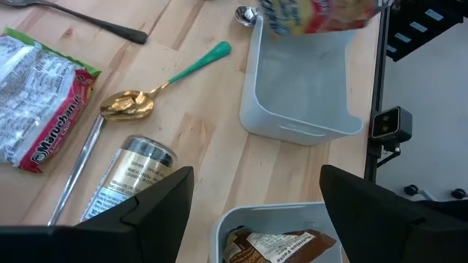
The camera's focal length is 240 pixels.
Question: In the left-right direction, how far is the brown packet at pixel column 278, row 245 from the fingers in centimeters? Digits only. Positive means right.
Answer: +2.5

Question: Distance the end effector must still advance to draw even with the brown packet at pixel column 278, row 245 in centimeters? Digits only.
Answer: 5.9

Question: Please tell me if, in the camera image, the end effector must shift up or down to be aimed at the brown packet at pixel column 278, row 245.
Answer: down

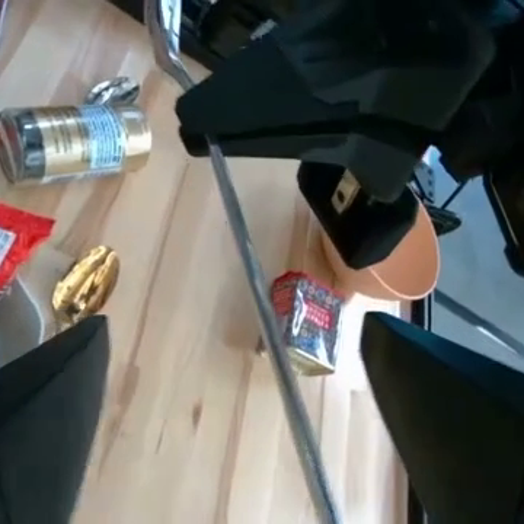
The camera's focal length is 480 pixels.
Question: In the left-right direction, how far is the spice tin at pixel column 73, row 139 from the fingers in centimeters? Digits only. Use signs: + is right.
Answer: -10.7

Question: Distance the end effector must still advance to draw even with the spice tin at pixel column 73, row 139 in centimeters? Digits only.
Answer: 26.8

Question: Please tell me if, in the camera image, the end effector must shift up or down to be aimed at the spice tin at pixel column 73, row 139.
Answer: up

